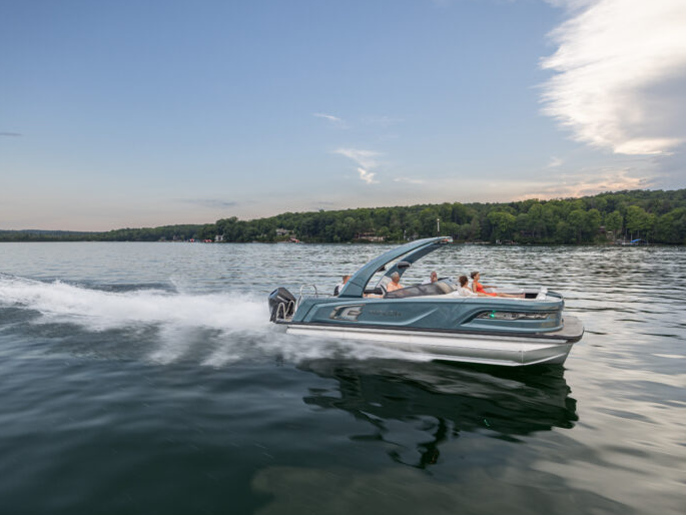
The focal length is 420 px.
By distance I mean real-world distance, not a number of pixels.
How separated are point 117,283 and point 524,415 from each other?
25.5m

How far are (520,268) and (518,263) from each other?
7.87 m

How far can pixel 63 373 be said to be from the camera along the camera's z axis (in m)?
8.59

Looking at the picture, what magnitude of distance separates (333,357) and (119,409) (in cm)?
481

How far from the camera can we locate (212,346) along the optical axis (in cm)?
1100

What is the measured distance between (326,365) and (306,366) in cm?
46

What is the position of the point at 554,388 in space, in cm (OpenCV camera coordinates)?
(413, 258, 804)

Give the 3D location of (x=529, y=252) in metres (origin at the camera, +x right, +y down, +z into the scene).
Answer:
(31.71, -0.42, 71.67)

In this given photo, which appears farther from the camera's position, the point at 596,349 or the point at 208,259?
the point at 208,259

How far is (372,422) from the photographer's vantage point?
6432 mm

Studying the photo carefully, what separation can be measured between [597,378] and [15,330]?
51.8 feet

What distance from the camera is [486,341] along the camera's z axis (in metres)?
8.86

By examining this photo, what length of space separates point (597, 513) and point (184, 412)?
5788 mm

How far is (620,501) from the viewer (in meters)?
4.45

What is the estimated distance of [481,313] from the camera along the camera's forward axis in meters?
8.88

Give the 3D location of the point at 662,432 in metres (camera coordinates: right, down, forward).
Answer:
(4.79, 2.64, 6.14)

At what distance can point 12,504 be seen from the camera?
4.30 metres

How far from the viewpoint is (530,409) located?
22.9 ft

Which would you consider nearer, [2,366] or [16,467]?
[16,467]

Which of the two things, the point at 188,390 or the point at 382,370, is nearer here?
the point at 188,390

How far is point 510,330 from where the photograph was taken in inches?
341

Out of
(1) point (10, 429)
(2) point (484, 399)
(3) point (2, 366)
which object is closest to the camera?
(1) point (10, 429)

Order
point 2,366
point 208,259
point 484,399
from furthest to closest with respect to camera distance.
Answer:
1. point 208,259
2. point 2,366
3. point 484,399
